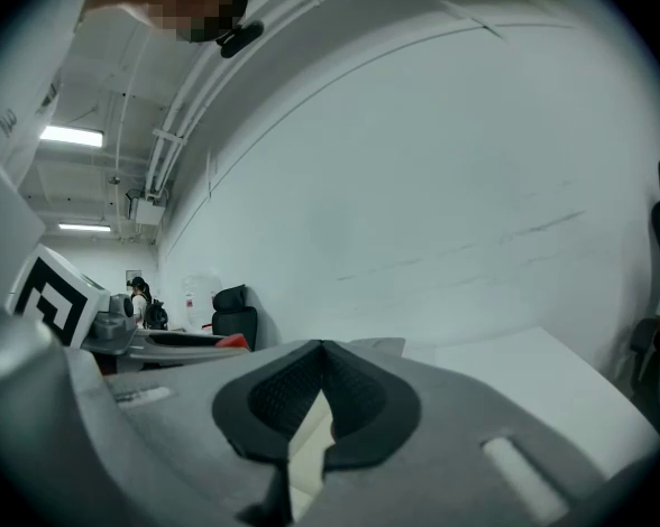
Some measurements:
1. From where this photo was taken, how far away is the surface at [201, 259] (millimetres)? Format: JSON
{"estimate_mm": 1475}
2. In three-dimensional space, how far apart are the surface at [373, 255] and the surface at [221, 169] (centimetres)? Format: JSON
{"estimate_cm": 156.7}
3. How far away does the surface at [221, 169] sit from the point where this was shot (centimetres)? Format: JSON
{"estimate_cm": 126.8}
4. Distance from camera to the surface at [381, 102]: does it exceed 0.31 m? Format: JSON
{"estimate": true}
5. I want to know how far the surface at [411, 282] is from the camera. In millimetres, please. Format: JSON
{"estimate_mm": 568}
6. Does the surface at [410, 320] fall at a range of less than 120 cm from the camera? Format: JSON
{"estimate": true}
